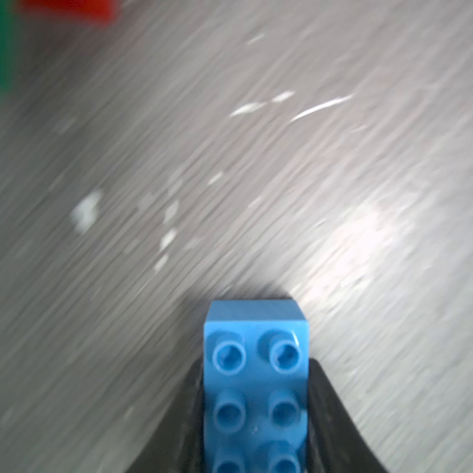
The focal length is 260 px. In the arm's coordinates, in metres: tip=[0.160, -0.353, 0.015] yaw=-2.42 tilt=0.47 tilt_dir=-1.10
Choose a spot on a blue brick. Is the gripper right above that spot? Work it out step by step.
Blue brick: at (256, 332)
Spot straight below the gripper: (250, 377)
Error right in the image ~ -0.001 m
Error up in the image ~ 0.022 m
Image right, in the arm's axes = (cos(yaw), sin(yaw)) = (cos(-2.42), sin(-2.42)) = (-0.751, -0.661)
Image up, in the arm's axes = (-sin(yaw), cos(yaw)) = (0.661, -0.751)
Move = error right * image right + error up * image up = -0.001 * (-0.751, -0.661) + 0.022 * (0.661, -0.751) = (0.015, -0.016) m
New position = tip + move = (0.160, -0.353) + (0.015, -0.016) = (0.175, -0.369) m
Length of the move = sqrt(0.015**2 + (-0.016)**2) = 0.022 m
Lined up (within 0.02 m)? 0.022 >= 0.02, so no
